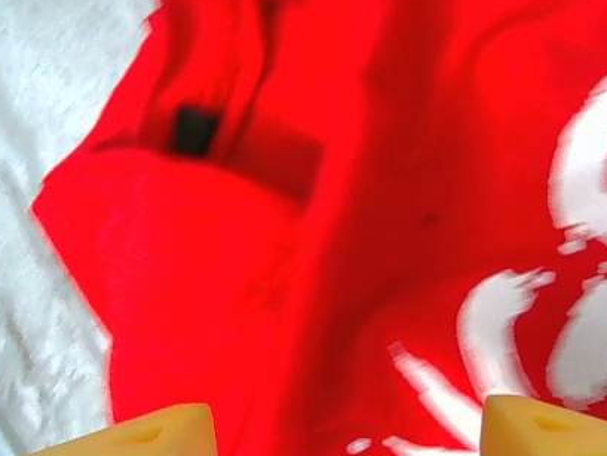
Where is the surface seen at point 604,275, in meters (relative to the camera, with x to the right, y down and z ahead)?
(0.068, 0.011, 0.127)

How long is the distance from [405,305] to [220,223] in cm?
5.5

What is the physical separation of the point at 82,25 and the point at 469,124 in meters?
0.19

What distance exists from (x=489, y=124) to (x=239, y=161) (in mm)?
88

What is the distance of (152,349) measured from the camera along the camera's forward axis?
0.17 metres

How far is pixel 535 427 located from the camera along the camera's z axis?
0.08m

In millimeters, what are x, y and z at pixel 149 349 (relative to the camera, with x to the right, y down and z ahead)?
(-45, 35, 173)

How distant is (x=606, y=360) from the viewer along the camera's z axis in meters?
0.12

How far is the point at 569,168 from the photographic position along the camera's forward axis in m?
0.14

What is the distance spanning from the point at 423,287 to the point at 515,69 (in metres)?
0.06

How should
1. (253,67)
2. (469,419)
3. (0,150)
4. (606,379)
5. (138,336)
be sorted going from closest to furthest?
(606,379), (469,419), (138,336), (253,67), (0,150)

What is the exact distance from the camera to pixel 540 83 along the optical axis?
141 millimetres

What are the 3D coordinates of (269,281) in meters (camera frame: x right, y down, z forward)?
(-0.009, 0.014, 0.160)

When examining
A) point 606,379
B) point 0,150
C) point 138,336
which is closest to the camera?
point 606,379

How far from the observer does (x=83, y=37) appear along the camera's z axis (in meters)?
0.26

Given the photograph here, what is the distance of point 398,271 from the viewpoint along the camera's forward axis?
157mm

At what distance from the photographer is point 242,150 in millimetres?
201

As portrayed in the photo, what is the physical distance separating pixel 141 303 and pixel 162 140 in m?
0.06

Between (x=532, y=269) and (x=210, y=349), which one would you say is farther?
(x=210, y=349)

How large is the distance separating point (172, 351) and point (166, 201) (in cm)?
4.3

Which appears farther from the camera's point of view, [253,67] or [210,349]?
[253,67]

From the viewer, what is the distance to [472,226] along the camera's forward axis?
150mm
